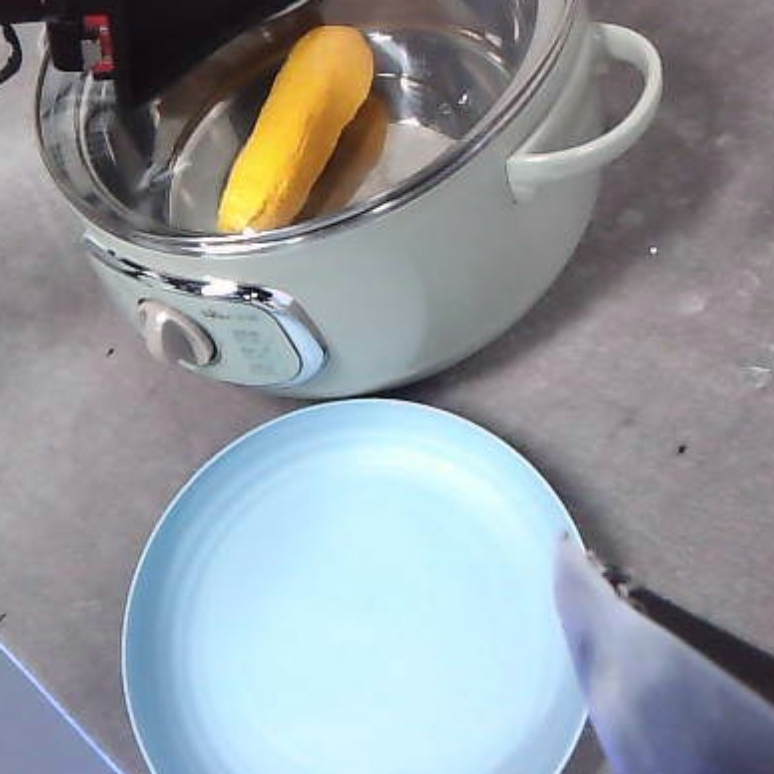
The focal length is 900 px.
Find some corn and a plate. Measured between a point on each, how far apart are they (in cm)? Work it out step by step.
Corn: pixel (294, 124), depth ≈ 42.0 cm
Plate: pixel (356, 625), depth ≈ 38.9 cm
Offset in the image plane ≈ 22.8 cm
Depth offset = 42.0 − 38.9 = 3.1 cm
Straight-line distance = √(offset in the image plane² + depth offset²) = √(22.8² + 3.1²) = 23.0 cm
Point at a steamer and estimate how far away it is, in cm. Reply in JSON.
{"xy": [403, 266], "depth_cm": 34.8}
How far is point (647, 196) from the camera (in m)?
0.446
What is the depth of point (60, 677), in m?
0.431
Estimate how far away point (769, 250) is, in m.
0.411
